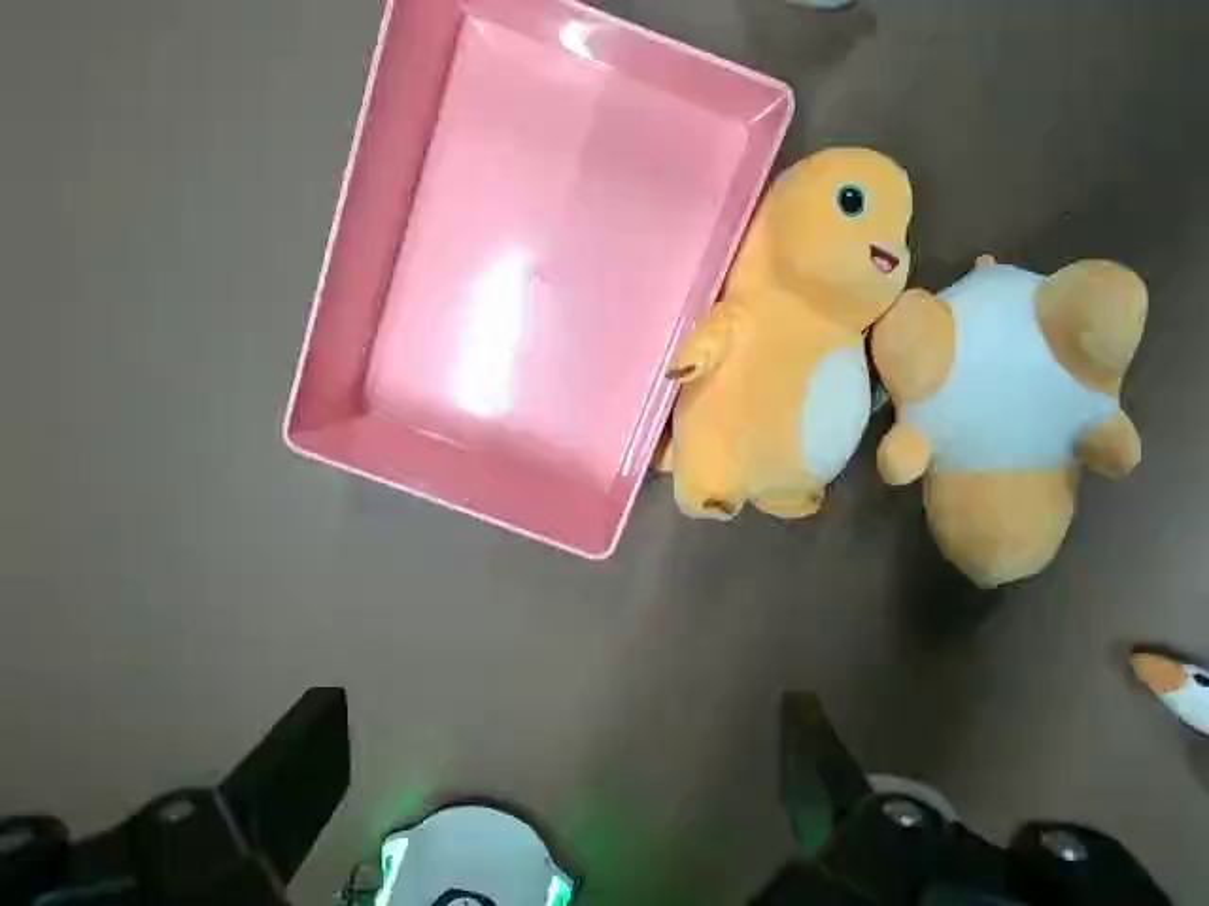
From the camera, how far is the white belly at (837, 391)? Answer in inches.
Depth: 17.7 inches.
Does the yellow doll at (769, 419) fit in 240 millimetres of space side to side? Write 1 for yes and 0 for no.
1
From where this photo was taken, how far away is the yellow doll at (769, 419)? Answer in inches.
Somewhere near 17.6 inches.
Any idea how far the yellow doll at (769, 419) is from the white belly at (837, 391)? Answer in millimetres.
About 47 millimetres, straight-line.
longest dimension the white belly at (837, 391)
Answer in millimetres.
That's around 80 millimetres.
